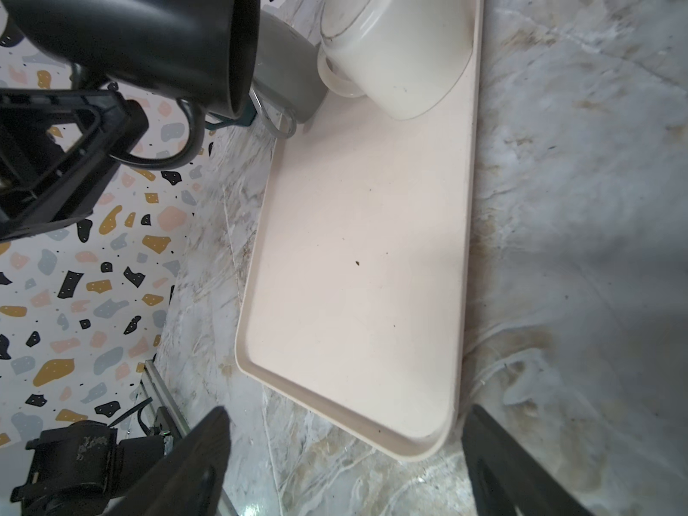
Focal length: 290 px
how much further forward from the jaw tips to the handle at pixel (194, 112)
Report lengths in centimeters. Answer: ~12.2 centimeters.
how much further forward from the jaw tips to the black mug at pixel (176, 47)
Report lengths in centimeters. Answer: ~10.7 centimeters.
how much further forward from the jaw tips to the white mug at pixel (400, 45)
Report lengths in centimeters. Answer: ~15.5 centimeters.
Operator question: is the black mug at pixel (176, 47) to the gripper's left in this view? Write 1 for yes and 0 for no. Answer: 1
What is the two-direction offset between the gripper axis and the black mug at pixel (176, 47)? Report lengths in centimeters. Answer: 8.5 centimeters left, 11.0 centimeters up.
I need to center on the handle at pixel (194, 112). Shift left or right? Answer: Left.
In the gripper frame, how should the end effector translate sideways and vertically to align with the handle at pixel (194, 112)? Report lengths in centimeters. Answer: 9.1 centimeters left, 8.3 centimeters up.
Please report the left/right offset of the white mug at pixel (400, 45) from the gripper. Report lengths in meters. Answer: 0.032 meters right.
